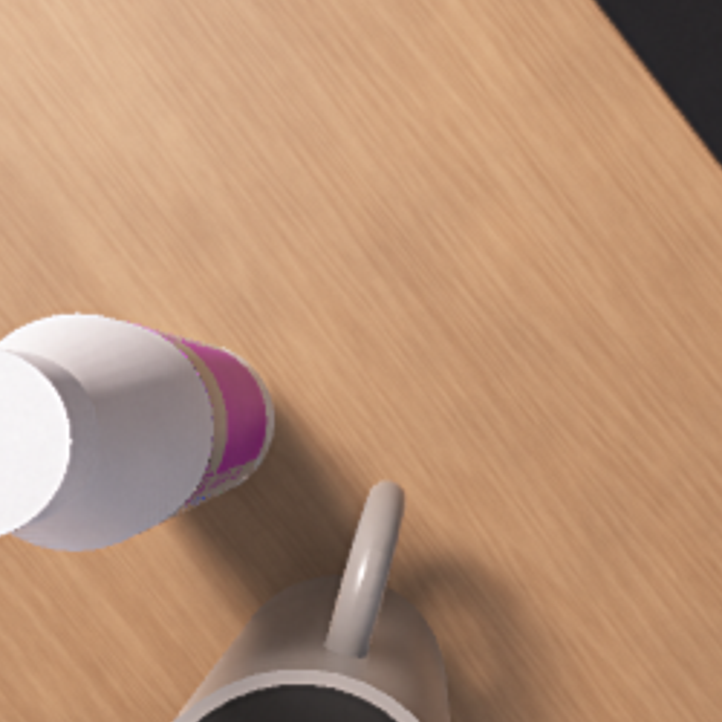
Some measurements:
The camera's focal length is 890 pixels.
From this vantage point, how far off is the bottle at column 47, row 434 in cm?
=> 14.5
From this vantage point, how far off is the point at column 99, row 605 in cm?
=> 28.7
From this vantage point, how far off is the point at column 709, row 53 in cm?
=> 86.8
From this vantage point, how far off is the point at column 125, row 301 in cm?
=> 29.0
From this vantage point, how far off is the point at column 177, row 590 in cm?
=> 28.6
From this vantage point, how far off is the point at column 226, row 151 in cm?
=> 29.1
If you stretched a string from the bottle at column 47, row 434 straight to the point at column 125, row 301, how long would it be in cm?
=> 15.1
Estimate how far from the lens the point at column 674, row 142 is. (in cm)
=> 28.1
